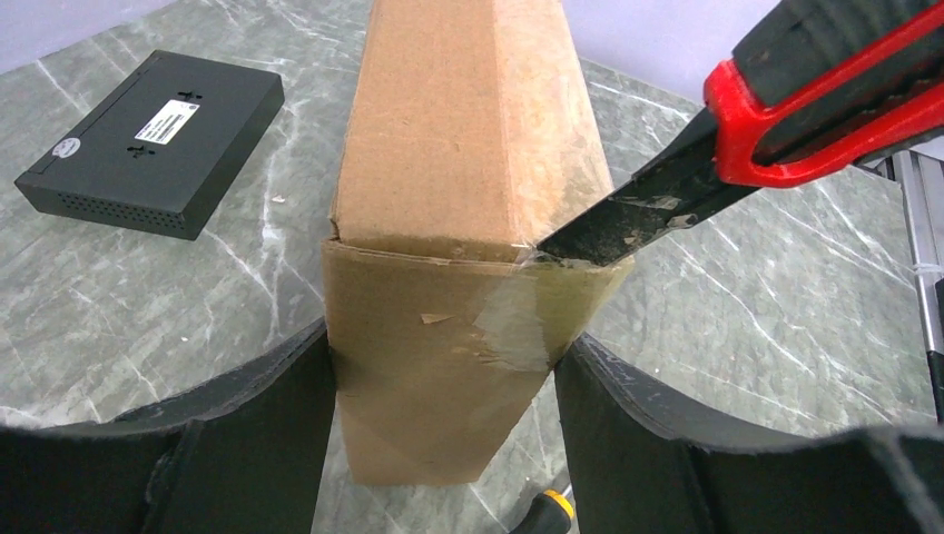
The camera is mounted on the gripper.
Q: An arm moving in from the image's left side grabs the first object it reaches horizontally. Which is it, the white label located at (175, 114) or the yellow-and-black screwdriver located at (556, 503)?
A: the white label
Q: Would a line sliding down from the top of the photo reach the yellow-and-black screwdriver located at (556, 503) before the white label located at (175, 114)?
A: no
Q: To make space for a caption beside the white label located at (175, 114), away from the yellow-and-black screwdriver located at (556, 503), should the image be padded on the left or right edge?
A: left
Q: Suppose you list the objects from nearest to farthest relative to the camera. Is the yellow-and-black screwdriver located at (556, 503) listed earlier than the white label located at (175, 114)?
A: yes
